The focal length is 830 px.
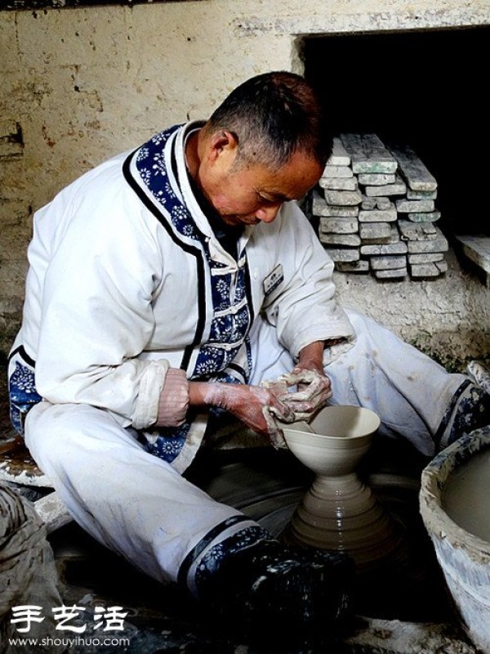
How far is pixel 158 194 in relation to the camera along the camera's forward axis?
8.88 ft

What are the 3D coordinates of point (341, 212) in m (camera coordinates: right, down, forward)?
(0.44, -0.52, 3.79)

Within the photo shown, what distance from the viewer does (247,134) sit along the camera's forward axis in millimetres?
2492

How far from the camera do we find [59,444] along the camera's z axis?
2.55m

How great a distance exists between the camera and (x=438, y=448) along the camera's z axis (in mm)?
3035

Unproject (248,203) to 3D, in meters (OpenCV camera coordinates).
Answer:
(0.01, -0.39, 2.62)

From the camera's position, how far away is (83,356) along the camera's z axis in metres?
2.64

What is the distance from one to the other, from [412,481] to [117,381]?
4.14 ft

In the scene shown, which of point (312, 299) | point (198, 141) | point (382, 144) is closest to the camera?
point (198, 141)

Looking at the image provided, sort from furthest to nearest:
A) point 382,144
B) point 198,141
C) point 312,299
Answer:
point 382,144 > point 312,299 > point 198,141

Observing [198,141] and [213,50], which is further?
[213,50]

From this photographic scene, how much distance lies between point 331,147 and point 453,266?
182 cm

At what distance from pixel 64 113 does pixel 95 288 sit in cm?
148

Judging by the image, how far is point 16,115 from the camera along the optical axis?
12.5ft

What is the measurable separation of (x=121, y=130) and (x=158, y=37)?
0.44 m

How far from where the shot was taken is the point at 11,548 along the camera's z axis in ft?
6.60

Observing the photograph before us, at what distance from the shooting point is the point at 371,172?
378 cm

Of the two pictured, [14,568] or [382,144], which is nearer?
[14,568]

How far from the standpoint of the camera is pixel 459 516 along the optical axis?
80.9 inches

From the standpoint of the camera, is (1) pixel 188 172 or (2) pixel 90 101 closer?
(1) pixel 188 172

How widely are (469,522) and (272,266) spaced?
1.36m

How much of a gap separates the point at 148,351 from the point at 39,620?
3.58ft

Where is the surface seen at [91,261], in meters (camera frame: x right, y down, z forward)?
(-0.48, -0.21, 2.62)
